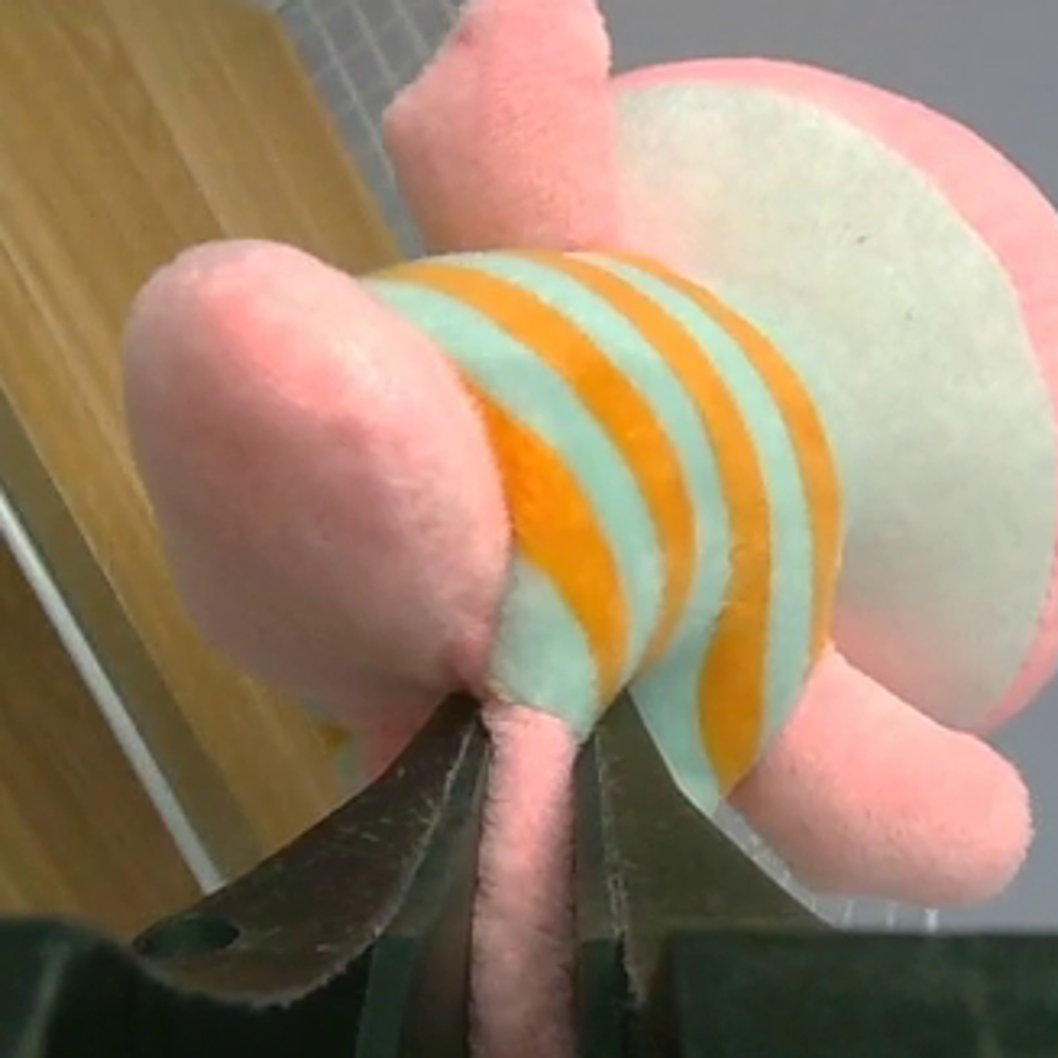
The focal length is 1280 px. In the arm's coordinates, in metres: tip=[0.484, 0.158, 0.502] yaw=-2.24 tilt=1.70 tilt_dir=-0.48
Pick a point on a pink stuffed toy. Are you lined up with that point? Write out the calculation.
Pink stuffed toy: pixel (726, 428)
Spot straight below the gripper: (542, 701)
Offset right in the picture ≈ -0.011 m (measured in the arm's xy plane; from this camera angle, the point appears right of the landing spot)
Offset up in the picture ≈ 0.017 m
Picture right, in the arm's axes = (cos(yaw), sin(yaw)) = (cos(-2.24), sin(-2.24)) = (-0.620, -0.784)
Picture up, in the arm's axes = (-sin(yaw), cos(yaw)) = (0.784, -0.620)
Move = offset right × picture right + offset up × picture up = -0.011 × (-0.620, -0.784) + 0.017 × (0.784, -0.620) = (0.020, -0.002) m
Goal = tip + move = (0.484, 0.158) + (0.020, -0.002) = (0.504, 0.156) m
Distance to move = √(0.020² + (-0.002)²) = 0.02010 m
Lined up (within 0.02 m)? 0.02010 ≥ 0.02, so no
